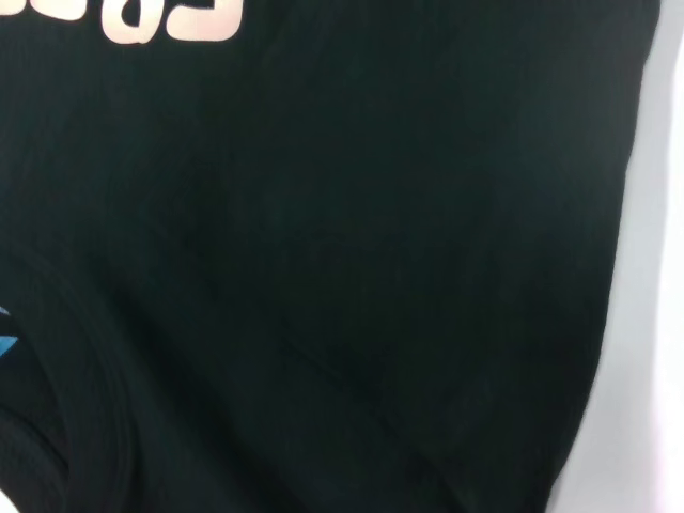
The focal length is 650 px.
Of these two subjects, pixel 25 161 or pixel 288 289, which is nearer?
pixel 288 289

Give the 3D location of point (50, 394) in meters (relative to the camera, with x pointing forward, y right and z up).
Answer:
(0.257, -0.117, -0.054)

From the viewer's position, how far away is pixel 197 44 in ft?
0.876

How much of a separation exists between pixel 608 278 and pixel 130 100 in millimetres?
199

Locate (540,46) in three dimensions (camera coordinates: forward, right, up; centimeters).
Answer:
(22.1, 6.5, 7.2)

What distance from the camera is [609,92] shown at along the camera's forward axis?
211 mm

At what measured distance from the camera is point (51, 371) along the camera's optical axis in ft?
0.851

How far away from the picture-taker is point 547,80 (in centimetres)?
21.8

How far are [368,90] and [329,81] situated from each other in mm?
16

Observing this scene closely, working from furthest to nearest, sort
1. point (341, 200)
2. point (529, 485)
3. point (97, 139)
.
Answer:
point (97, 139) > point (341, 200) > point (529, 485)

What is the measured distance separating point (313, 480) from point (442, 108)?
135 millimetres

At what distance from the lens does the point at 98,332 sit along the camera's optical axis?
256 millimetres

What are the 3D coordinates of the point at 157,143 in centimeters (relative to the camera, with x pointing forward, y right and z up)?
(26.5, -7.7, 4.7)

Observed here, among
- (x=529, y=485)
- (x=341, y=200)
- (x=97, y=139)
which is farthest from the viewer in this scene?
(x=97, y=139)

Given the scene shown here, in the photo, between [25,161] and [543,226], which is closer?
[543,226]

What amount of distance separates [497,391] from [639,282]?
0.178ft

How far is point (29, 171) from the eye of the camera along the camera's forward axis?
284 mm

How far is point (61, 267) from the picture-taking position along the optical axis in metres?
0.268

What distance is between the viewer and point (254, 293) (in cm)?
23.8

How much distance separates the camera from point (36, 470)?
0.252 metres

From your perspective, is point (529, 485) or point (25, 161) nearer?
point (529, 485)

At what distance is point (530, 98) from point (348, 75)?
0.220 ft

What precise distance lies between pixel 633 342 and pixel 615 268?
23 mm
